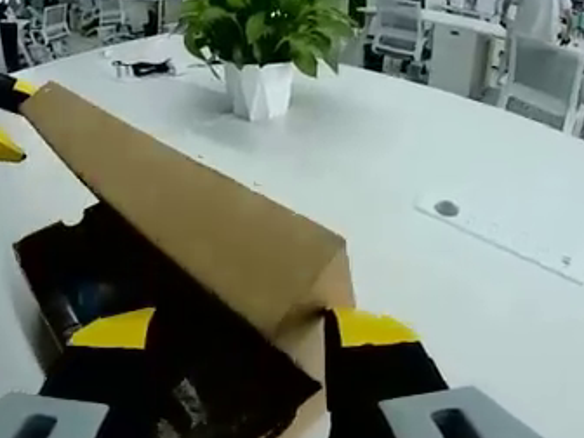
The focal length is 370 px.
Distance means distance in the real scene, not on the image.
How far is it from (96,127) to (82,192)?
1.292 ft

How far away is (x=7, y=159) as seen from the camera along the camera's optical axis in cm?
21.0

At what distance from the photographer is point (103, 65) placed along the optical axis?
117.6 centimetres

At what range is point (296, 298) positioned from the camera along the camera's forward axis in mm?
110

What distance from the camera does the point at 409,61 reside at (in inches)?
118.73

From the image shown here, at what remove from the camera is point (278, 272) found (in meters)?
0.12

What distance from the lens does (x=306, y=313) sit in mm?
116

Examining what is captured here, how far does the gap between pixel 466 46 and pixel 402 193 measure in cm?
275.8

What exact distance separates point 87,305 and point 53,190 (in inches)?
12.34

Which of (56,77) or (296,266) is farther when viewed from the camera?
(56,77)

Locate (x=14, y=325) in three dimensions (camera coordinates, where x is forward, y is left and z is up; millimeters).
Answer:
(314, 299, -137)

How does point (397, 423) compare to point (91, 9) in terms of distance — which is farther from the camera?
point (91, 9)

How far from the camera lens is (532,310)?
37.0 centimetres

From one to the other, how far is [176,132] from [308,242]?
655 mm

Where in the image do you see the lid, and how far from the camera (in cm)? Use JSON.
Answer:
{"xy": [186, 202], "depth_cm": 14.3}

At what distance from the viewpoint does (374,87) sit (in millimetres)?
965

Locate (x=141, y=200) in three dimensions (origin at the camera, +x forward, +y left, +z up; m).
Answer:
(0.147, 0.064, 0.007)

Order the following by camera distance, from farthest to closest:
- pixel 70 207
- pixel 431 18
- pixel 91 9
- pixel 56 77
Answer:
pixel 91 9 → pixel 431 18 → pixel 56 77 → pixel 70 207
